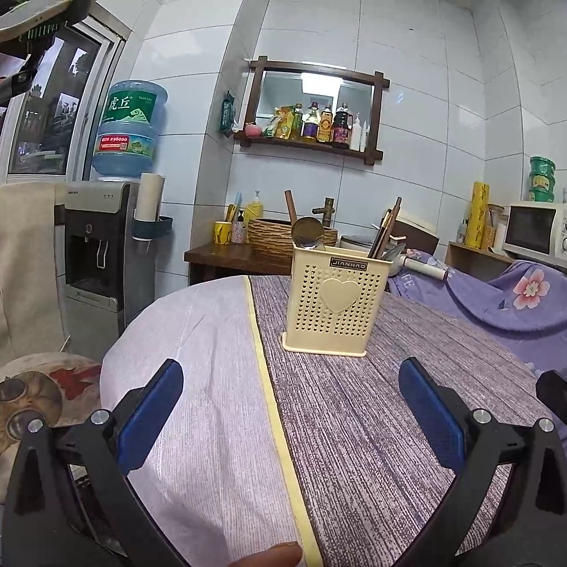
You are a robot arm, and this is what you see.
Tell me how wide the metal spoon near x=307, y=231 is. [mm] approx. 46 mm
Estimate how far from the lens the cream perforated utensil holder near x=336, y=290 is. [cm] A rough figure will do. approx. 37 cm
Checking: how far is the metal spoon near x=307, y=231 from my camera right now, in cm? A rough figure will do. approx. 37 cm
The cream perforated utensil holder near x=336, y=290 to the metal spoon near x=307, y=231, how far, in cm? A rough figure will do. approx. 9 cm
